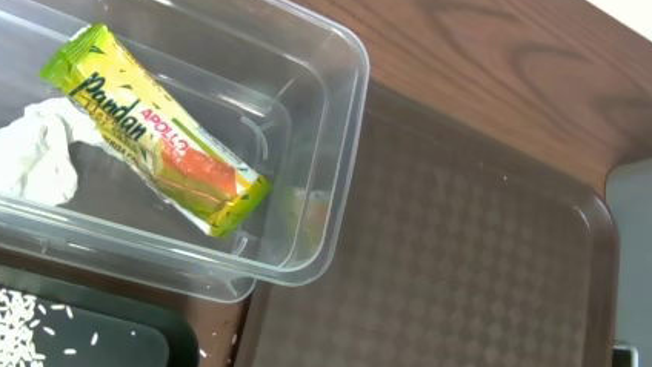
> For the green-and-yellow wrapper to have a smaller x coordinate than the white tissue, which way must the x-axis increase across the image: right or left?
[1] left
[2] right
[1]
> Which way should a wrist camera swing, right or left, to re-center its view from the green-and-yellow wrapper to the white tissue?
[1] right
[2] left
[2]
